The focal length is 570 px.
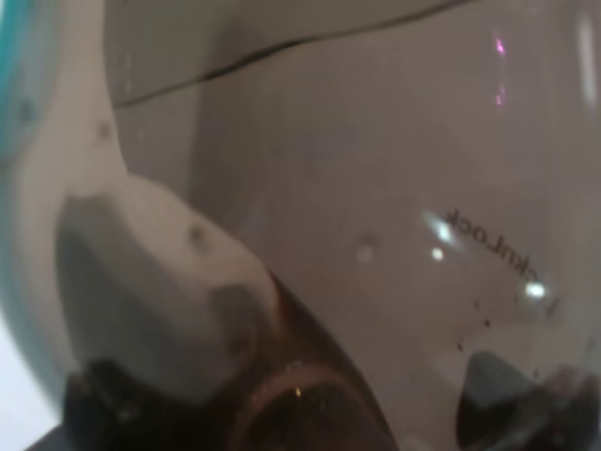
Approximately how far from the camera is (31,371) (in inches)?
8.55

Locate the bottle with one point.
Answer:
(376, 188)

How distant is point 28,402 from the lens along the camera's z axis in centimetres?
21.5
